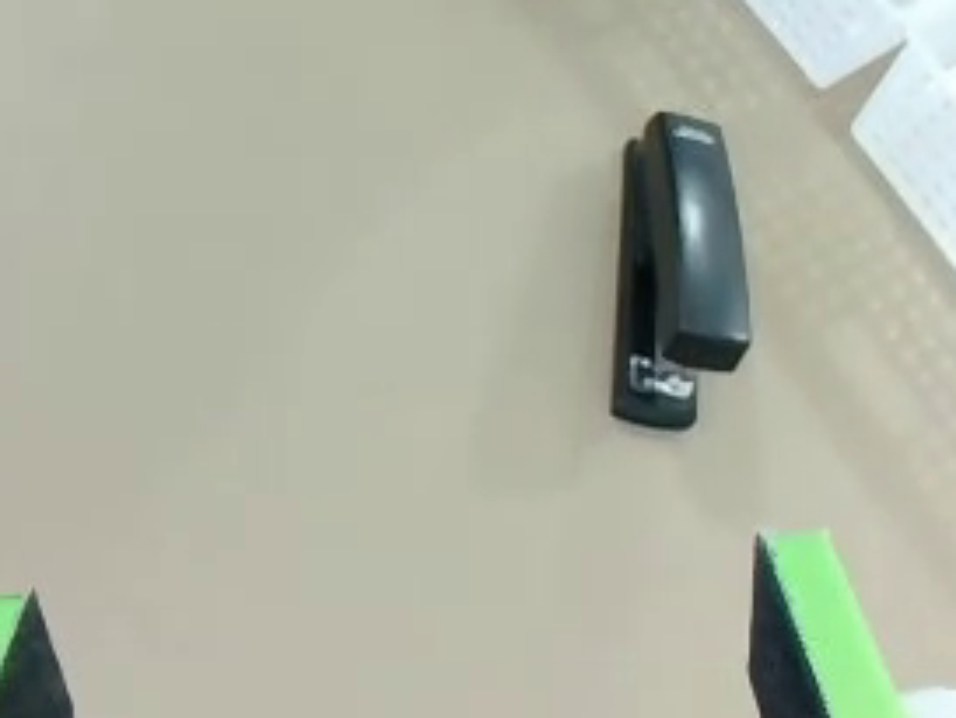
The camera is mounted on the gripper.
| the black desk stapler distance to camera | 420 mm |
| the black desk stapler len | 118 mm |
